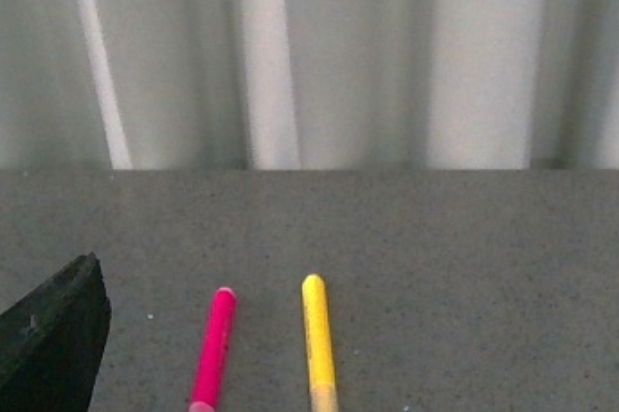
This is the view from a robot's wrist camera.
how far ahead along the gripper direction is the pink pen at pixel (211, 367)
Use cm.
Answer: 22.8 cm
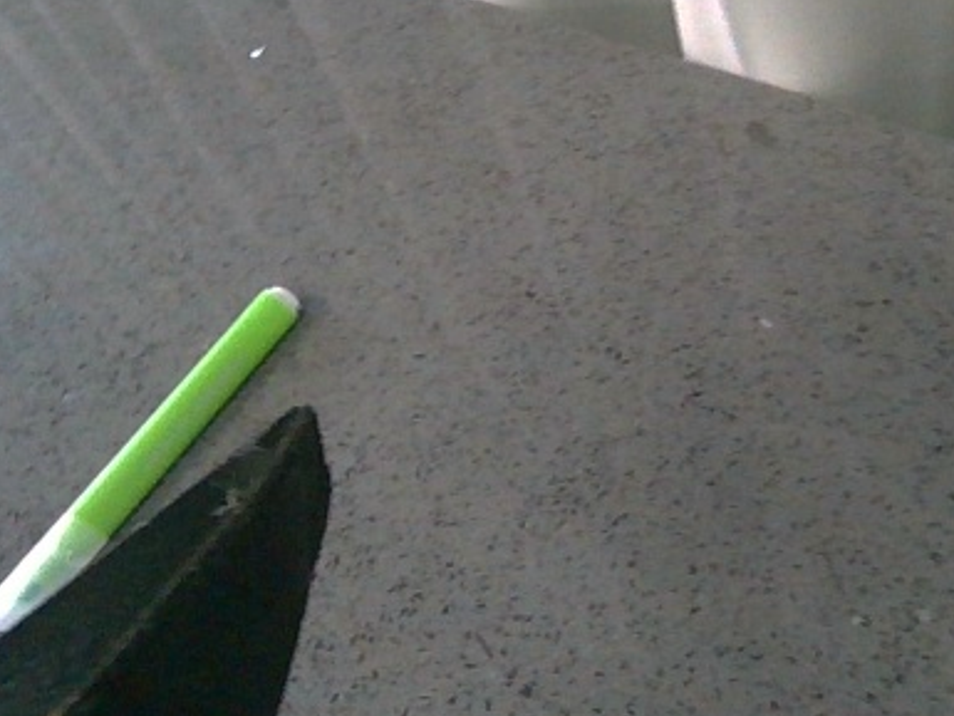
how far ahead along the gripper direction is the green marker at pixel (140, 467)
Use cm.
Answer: 16.4 cm
